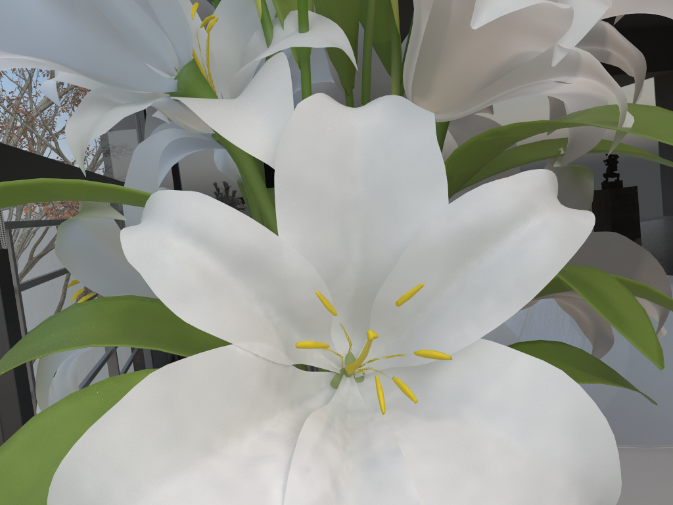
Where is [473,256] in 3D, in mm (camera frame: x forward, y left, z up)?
(224, -53, -4)

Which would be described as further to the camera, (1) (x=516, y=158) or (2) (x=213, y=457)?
(1) (x=516, y=158)

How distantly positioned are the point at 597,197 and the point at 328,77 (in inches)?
158

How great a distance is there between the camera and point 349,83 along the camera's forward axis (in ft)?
1.30

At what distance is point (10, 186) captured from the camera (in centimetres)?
27

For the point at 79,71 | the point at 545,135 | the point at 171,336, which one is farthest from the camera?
the point at 545,135

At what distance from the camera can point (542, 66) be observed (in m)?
0.26

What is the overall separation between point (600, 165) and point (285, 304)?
14.2 feet

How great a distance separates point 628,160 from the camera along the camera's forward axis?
413 centimetres

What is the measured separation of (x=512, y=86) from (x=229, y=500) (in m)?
0.21

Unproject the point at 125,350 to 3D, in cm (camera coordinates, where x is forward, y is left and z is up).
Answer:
(253, 91, -45)

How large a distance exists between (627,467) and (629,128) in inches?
27.7

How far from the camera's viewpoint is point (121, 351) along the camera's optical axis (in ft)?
8.02

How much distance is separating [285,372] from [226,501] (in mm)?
64

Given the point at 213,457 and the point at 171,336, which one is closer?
the point at 213,457

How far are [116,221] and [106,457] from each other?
160 inches

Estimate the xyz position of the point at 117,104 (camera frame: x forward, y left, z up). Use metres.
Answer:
(0.29, 0.11, 0.07)

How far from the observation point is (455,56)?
254 millimetres

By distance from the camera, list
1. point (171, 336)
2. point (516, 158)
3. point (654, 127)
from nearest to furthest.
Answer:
point (654, 127), point (171, 336), point (516, 158)

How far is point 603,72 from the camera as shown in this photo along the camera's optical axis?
9.5 inches

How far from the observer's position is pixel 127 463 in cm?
19

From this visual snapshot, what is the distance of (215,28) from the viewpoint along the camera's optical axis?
1.16ft
